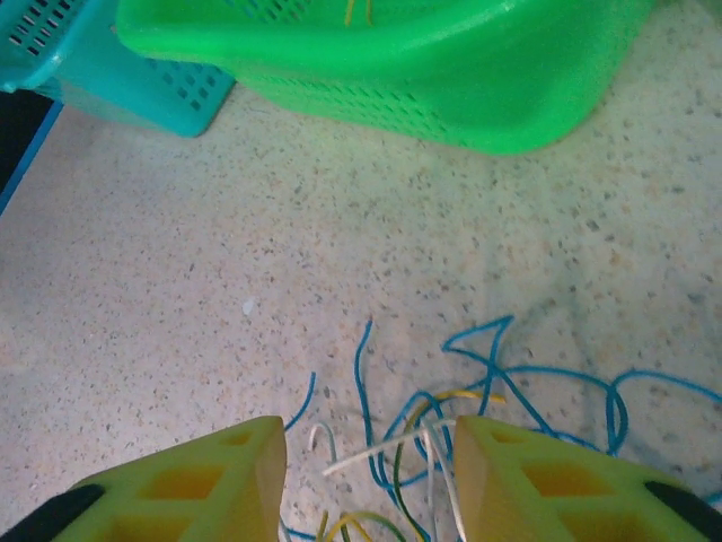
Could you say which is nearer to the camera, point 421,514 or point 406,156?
point 421,514

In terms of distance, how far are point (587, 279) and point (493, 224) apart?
0.043 metres

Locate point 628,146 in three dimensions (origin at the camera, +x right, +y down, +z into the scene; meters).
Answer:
(0.099, -0.048, 0.163)

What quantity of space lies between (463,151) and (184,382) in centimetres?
18.6

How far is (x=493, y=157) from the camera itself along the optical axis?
19.2 centimetres

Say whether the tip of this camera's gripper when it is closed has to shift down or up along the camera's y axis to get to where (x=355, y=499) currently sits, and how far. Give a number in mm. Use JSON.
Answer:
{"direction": "down", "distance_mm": 50}

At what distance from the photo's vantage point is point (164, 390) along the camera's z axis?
24.4cm

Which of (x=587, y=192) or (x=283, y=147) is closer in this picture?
(x=587, y=192)

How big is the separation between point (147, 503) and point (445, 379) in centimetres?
12.1

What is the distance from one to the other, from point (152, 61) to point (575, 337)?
0.283 metres

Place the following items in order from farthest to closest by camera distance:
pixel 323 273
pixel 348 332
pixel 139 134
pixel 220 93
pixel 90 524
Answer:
pixel 139 134, pixel 220 93, pixel 323 273, pixel 348 332, pixel 90 524

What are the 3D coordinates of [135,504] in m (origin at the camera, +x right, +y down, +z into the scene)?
(-0.032, 0.032, 0.061)

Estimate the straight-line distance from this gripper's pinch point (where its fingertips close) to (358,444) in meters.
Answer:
0.086

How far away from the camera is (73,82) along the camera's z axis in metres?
0.249

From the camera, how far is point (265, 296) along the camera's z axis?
0.758 ft

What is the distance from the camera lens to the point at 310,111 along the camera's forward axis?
10.06 inches

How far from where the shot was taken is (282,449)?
0.095 meters

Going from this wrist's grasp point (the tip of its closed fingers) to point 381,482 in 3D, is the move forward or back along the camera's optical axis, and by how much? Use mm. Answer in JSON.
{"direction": "forward", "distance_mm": 70}

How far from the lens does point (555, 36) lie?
0.370 ft

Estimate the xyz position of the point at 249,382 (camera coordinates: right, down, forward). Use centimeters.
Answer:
(-5.5, 5.2, 21.4)

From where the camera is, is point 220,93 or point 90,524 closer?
point 90,524

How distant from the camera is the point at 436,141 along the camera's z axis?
21.2 centimetres

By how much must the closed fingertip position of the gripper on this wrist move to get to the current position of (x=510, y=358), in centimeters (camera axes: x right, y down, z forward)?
(5.1, -0.5, 6.3)

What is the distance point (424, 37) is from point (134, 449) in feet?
0.807

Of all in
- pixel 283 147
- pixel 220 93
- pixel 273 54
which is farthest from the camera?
pixel 220 93

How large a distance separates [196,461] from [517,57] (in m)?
0.120

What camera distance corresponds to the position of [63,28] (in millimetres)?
410
